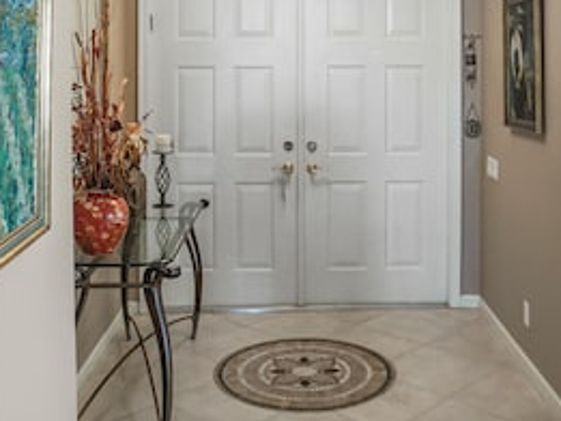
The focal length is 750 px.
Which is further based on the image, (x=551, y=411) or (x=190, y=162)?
(x=190, y=162)

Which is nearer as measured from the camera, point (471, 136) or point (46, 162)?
point (46, 162)

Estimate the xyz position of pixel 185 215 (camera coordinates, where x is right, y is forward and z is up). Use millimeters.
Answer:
(-434, 3649, -15)

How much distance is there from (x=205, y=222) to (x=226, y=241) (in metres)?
0.18

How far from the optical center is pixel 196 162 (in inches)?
182

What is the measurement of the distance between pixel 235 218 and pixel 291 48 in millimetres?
1084

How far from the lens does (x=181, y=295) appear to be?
4.78m

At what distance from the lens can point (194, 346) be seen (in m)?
4.16

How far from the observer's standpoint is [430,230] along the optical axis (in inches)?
182

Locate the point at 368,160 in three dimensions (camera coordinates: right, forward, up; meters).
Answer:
(0.55, 4.57, 0.31)

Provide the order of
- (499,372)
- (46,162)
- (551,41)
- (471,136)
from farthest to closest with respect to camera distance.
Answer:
(471,136)
(499,372)
(551,41)
(46,162)

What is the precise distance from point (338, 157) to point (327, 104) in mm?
335

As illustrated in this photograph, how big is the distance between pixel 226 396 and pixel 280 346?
0.65m

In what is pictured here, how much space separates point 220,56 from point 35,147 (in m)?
2.86

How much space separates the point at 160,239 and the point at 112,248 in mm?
398

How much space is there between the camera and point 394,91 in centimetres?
449

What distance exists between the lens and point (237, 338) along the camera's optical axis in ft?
14.0

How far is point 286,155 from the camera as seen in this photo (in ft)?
15.0

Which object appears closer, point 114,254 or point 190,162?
point 114,254

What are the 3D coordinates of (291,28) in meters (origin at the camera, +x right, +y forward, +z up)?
(0.07, 4.47, 1.10)

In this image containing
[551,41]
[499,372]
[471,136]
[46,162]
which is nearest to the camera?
[46,162]

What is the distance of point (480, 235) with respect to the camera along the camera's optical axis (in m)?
4.47

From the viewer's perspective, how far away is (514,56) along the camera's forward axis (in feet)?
11.7
